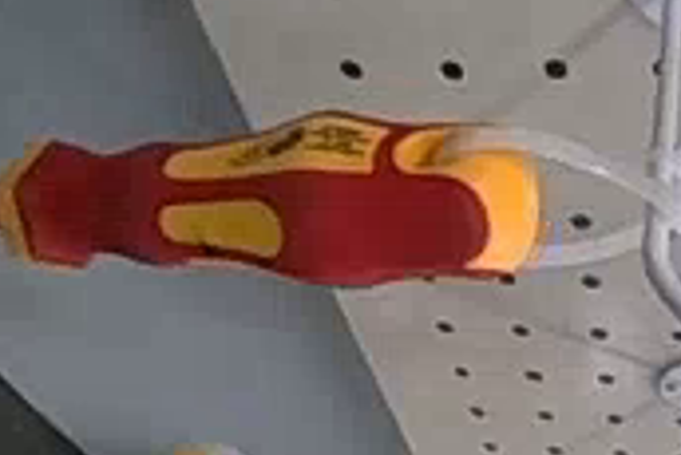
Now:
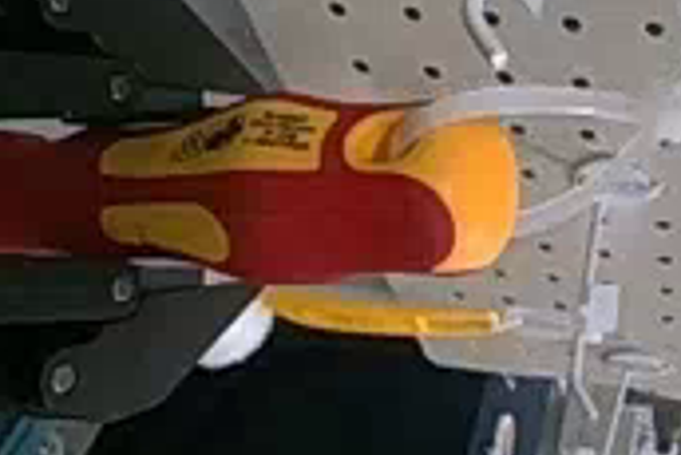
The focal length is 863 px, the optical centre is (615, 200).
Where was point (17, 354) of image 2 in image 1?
on the gripper
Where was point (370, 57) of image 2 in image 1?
hidden
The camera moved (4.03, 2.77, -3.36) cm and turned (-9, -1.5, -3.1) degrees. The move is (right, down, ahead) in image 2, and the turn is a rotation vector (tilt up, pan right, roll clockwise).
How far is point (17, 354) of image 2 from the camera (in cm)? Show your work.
Match in image 1: it moves with the camera, so can't triangulate
Depth ≈ 10.6 cm
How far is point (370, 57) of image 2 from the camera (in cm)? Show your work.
Match in image 1: hidden, so can't triangulate
Depth ≈ 32.6 cm
